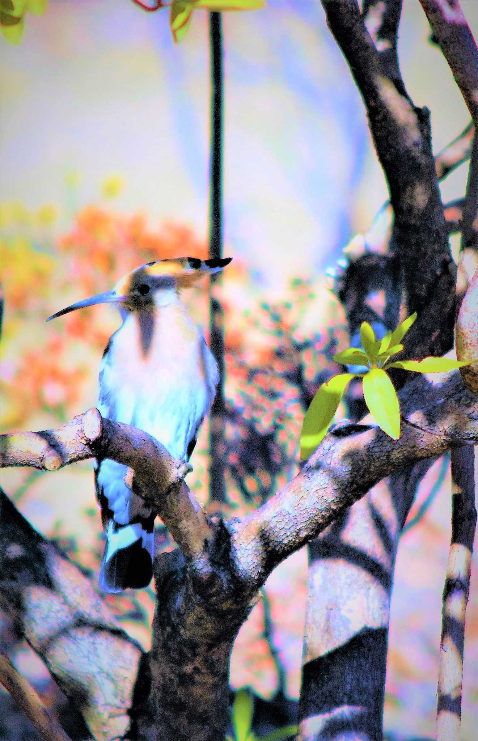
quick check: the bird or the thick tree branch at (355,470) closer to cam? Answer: the thick tree branch
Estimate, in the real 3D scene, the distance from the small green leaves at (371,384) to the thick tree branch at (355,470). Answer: 86 mm
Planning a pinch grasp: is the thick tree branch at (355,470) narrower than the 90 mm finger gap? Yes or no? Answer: yes
